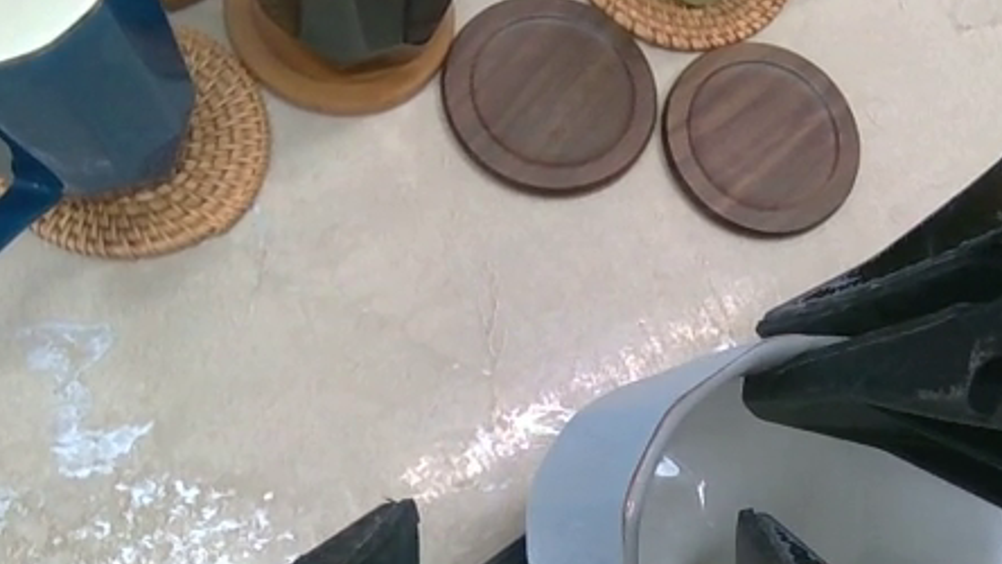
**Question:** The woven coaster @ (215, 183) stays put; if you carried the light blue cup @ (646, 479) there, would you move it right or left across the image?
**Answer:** Left

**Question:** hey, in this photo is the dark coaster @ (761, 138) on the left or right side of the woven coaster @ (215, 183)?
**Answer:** Right

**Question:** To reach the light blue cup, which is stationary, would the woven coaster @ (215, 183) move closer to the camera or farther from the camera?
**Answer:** Closer

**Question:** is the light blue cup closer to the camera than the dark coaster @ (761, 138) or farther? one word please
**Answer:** Closer

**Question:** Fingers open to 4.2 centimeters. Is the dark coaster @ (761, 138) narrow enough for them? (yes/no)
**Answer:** No

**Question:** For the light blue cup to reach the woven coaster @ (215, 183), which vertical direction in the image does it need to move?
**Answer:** Up

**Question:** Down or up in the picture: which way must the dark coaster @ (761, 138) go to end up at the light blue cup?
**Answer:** Down

